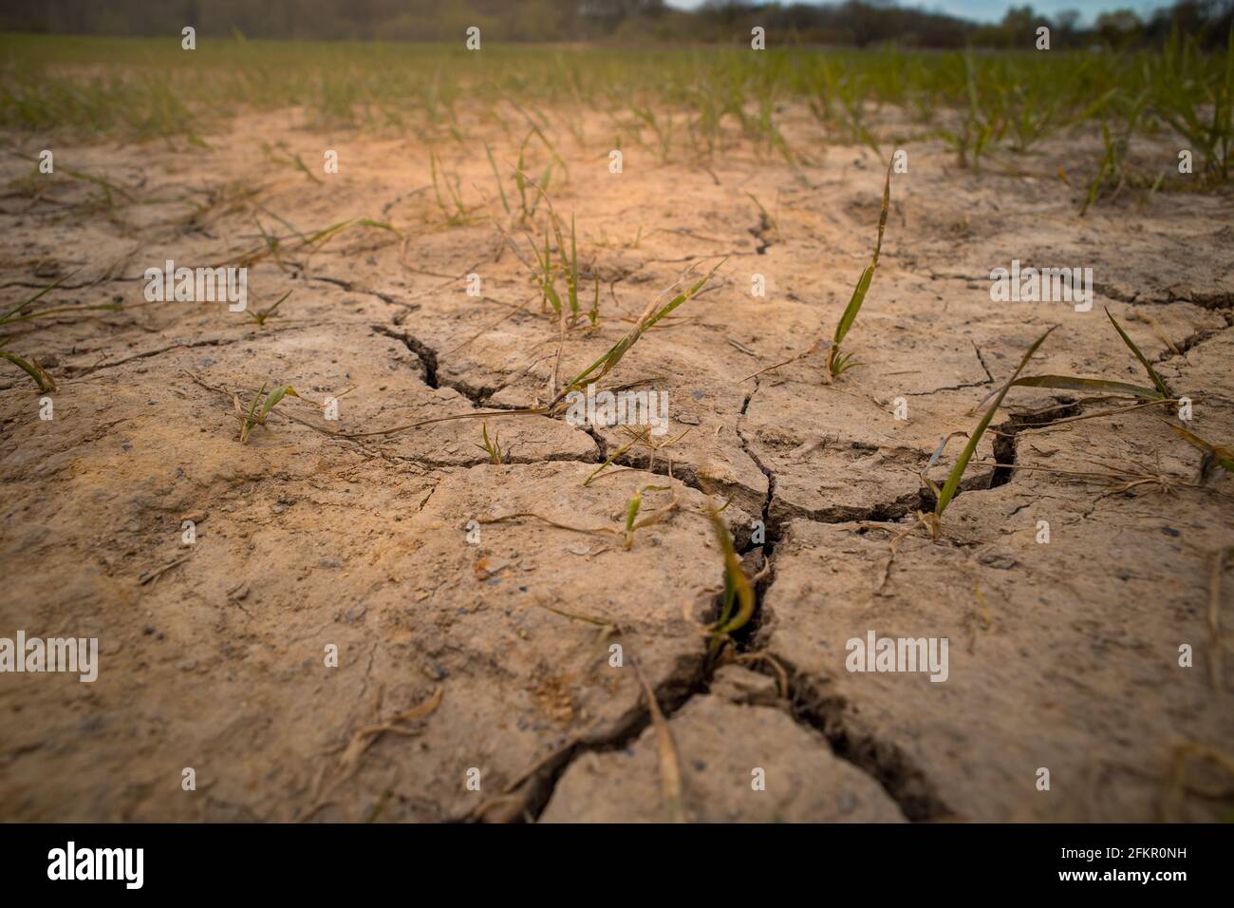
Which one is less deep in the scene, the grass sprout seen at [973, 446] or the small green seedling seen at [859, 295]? the grass sprout
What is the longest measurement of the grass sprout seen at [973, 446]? 9.7cm
